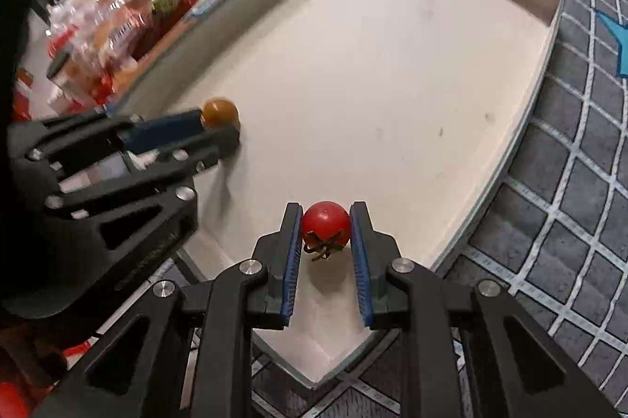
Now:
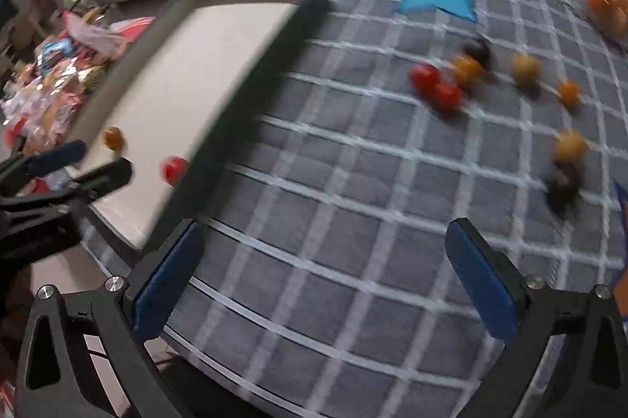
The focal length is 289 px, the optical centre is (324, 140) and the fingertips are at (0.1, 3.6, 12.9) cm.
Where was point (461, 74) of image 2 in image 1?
out of view
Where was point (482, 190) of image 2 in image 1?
out of view
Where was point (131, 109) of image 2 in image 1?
[247, 65]
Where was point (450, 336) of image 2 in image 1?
out of view
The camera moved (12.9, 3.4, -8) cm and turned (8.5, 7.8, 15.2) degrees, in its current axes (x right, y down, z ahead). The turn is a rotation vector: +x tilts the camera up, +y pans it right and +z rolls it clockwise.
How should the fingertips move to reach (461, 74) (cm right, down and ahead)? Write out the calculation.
Same point in image 1: out of view, so can't triangulate
Depth by eye ≈ 18.4 cm
Right of the camera ≈ 9.7 cm
Down from the camera ≈ -4.7 cm
Offset = (right, down, depth) − fingertips = (9.7, -4.7, 18.4) − (0.1, 3.6, 12.9) = (9.6, -8.3, 5.5) cm
Between the fingers? no
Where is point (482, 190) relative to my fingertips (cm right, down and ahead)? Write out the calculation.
Same point in image 1: out of view, so can't triangulate
Depth by eye ≈ 15.5 cm
Right of the camera ≈ 9.6 cm
Down from the camera ≈ 3.1 cm
Offset = (right, down, depth) − fingertips = (9.6, 3.1, 15.5) − (0.1, 3.6, 12.9) = (9.5, -0.5, 2.6) cm
Between the fingers? no
